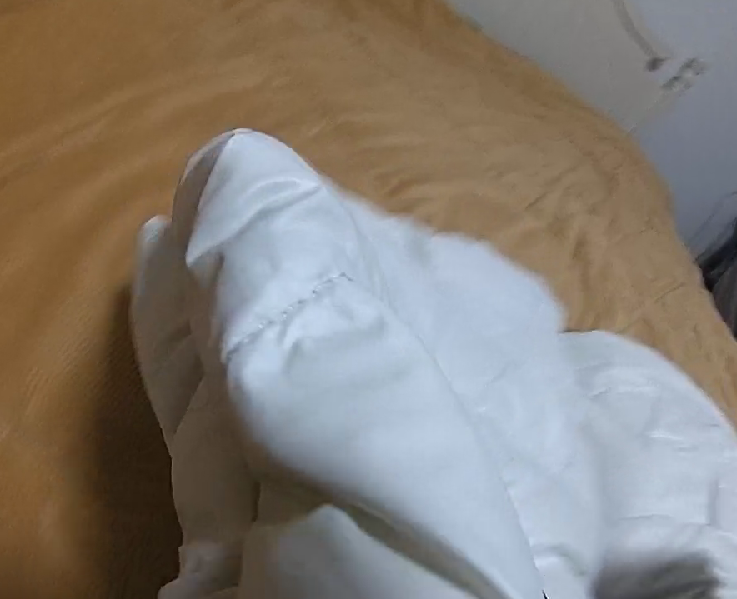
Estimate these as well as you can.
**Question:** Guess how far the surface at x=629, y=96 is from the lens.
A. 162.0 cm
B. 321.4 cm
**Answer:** A

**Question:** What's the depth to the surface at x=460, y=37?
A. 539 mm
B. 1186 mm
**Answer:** B

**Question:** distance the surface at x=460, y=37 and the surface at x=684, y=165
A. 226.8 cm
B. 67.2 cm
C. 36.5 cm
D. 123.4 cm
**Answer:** D

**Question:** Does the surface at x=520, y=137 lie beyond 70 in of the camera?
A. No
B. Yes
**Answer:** A

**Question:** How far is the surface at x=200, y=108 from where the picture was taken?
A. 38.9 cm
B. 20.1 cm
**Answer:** A

